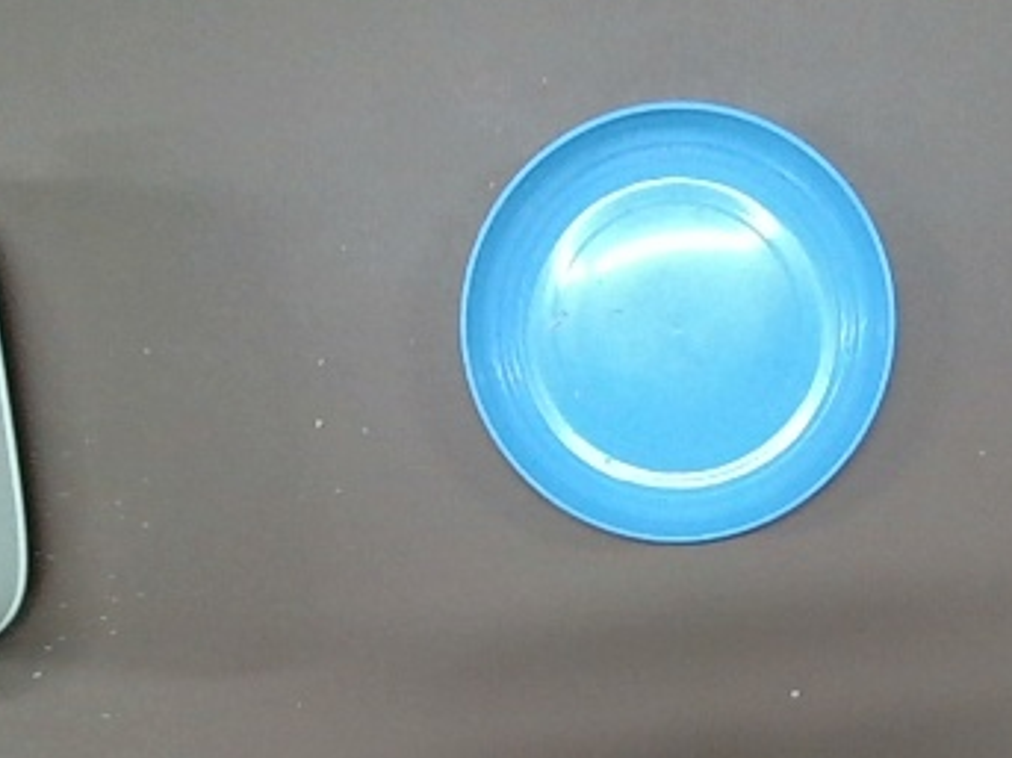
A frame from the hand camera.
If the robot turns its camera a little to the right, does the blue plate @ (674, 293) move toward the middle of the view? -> Yes
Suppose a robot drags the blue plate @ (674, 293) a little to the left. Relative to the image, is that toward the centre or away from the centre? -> Toward the centre
